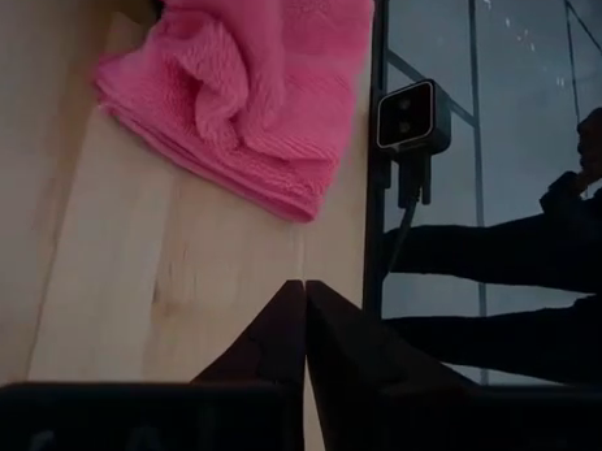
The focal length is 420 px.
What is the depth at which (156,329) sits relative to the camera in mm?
189

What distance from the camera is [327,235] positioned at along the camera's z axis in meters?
0.277

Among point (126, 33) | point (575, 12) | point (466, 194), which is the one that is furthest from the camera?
point (575, 12)

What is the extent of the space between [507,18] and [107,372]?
3.050 m

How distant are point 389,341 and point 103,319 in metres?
0.144

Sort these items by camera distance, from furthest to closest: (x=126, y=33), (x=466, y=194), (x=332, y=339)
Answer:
(x=466, y=194)
(x=126, y=33)
(x=332, y=339)

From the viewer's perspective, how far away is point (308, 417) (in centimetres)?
24.3

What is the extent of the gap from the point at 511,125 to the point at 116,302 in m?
2.617

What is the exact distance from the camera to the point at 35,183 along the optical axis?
163mm

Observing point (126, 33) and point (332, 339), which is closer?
point (332, 339)

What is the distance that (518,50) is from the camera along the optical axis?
8.667 ft

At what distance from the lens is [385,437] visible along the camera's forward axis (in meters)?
0.054

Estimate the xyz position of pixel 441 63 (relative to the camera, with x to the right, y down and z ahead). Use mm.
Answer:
(635, -740, 1966)

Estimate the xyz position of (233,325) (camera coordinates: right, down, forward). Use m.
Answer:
(-0.036, 0.052, 0.217)

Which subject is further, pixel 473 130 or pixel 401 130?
pixel 473 130

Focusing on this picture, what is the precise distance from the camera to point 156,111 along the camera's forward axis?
191 millimetres

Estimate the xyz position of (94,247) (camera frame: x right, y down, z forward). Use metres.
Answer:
(-0.090, 0.010, 0.176)

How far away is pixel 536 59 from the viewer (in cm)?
285.2

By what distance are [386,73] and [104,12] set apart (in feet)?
0.753

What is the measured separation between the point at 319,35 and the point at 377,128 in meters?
0.100

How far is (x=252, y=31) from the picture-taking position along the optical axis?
190 millimetres

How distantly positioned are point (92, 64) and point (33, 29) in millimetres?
26

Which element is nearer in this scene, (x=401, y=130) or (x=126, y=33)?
(x=126, y=33)
